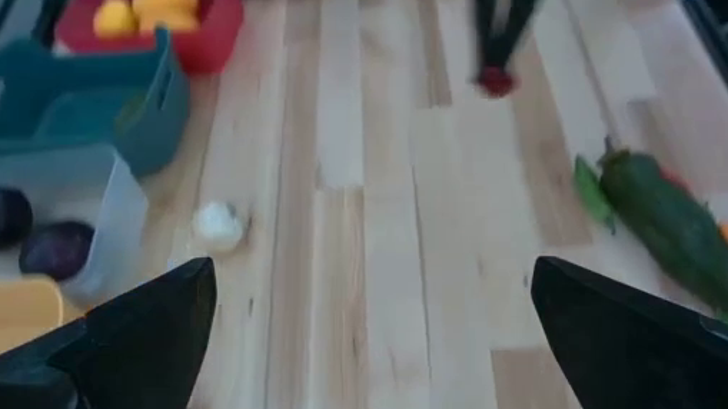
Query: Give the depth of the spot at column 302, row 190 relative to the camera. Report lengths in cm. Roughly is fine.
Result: 42cm from the camera.
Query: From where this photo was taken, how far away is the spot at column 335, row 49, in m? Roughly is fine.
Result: I'd estimate 0.50m.
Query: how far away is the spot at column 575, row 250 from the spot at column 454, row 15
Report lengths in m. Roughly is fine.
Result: Straight line: 0.29m.
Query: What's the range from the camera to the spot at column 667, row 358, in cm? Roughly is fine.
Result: I'd estimate 7cm.
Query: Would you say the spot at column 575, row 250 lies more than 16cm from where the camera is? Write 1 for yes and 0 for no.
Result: 1
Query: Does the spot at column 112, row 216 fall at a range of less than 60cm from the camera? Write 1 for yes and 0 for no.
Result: 1
